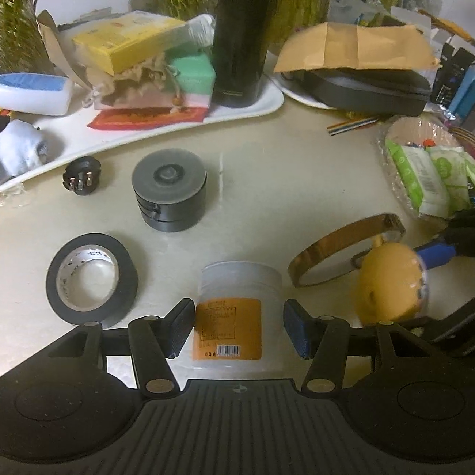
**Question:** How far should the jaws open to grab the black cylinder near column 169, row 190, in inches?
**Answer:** Approximately 2.1 in.

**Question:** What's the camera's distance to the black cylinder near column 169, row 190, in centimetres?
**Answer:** Approximately 19.1 cm.

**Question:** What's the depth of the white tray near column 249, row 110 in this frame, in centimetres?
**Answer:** That's 29.7 cm.

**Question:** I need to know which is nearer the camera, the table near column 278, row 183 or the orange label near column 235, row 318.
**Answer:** The orange label is in front.

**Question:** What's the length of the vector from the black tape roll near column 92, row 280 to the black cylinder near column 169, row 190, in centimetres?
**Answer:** Close to 9.3 cm.

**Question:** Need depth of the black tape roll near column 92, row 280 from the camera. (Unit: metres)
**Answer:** 0.190 m or so.

